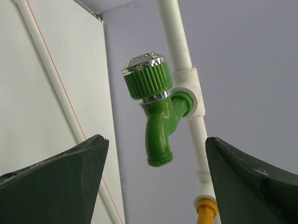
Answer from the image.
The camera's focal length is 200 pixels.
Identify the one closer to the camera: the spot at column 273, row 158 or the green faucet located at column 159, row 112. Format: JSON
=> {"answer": "green faucet located at column 159, row 112"}
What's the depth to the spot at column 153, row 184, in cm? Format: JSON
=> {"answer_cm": 72.1}
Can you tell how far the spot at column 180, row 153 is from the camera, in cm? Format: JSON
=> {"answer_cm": 69.0}
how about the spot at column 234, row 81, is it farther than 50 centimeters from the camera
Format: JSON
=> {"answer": true}
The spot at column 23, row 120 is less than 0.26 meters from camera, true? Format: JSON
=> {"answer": false}
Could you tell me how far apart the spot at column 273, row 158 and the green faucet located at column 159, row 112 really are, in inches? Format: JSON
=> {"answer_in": 22.3}
